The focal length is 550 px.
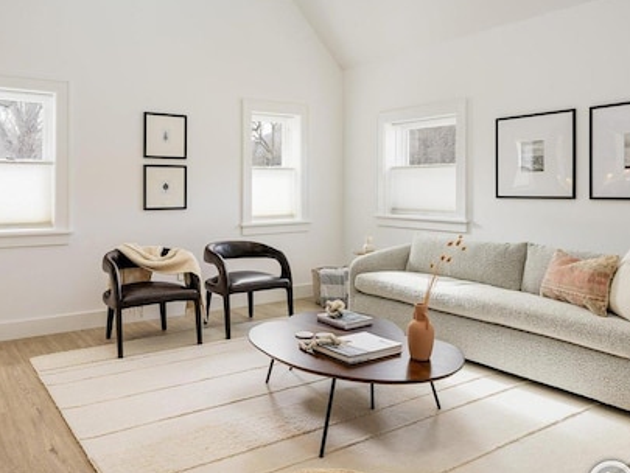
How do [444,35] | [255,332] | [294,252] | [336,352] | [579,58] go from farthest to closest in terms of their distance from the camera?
[294,252] → [444,35] → [579,58] → [255,332] → [336,352]

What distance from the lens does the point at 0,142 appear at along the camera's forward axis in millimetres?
4180

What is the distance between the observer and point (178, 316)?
4976mm

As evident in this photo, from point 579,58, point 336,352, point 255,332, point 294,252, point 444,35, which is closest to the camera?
point 336,352

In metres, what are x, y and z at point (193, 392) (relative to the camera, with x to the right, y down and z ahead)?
(-0.71, 0.90, 3.20)

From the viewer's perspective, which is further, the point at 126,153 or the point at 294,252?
the point at 294,252

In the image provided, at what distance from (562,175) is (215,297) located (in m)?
3.21

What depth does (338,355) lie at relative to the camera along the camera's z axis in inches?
106

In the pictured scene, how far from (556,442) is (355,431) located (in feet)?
3.06

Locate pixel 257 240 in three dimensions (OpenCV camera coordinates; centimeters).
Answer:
(-59, 3, 554)

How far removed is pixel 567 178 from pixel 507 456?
2.40 m

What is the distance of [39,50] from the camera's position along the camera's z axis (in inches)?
163

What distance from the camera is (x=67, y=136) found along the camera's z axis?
170 inches

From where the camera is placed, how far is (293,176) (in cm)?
589

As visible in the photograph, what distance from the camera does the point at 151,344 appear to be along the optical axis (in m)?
4.13

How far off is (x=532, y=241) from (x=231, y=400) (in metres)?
2.72

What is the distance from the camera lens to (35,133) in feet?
14.2

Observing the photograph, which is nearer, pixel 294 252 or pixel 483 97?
pixel 483 97

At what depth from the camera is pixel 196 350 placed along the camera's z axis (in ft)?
13.1

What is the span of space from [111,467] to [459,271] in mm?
2981

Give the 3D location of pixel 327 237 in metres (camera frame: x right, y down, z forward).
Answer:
(0.13, 0.00, 6.09)

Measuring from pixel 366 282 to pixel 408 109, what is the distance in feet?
6.09

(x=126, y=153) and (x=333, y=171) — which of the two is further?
(x=333, y=171)
